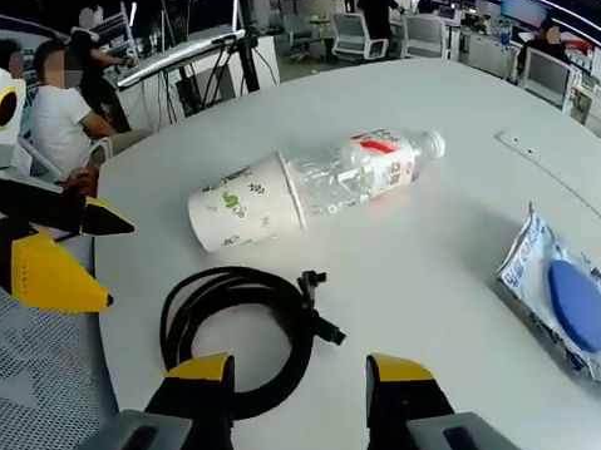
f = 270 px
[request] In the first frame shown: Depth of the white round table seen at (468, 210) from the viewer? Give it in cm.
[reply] Its depth is about 22.8 cm.
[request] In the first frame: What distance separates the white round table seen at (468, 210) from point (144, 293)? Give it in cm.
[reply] Roughly 31.7 cm.
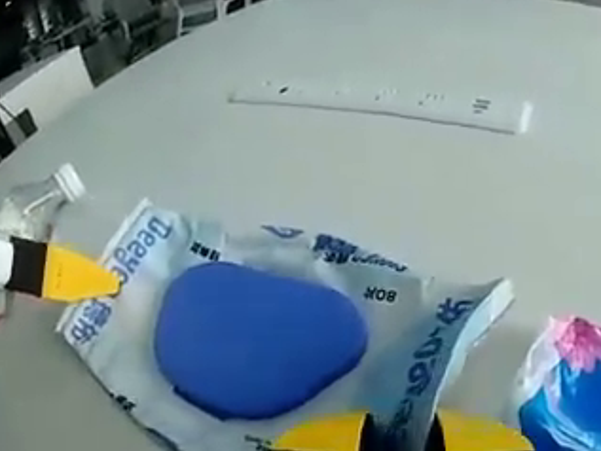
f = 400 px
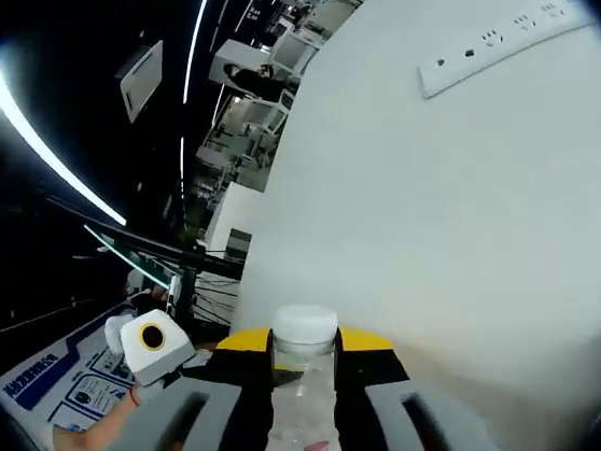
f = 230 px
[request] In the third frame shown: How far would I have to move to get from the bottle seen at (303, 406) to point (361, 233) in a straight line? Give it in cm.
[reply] Around 17.7 cm.
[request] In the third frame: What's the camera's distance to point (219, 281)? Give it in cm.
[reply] Close to 159.3 cm.
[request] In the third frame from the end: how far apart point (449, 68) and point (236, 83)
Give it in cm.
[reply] Just about 146.8 cm.
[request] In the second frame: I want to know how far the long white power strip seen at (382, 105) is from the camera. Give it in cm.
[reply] Its depth is about 32.9 cm.
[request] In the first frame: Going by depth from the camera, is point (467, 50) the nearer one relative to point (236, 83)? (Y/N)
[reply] N
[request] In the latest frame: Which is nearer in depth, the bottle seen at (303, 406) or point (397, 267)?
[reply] Point (397, 267), I think.
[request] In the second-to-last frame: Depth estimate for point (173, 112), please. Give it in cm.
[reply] Close to 43.8 cm.
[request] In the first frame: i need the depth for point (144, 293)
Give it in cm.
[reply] Somewhere near 19.9 cm.
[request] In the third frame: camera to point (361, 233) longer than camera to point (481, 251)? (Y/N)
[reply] Y
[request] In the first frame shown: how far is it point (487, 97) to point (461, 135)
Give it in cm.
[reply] About 32.2 cm apart.
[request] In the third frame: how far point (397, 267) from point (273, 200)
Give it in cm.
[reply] About 36.3 cm, straight-line.
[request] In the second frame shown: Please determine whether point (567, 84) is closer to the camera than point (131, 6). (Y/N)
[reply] Y
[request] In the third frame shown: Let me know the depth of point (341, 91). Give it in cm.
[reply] 33.3 cm from the camera.
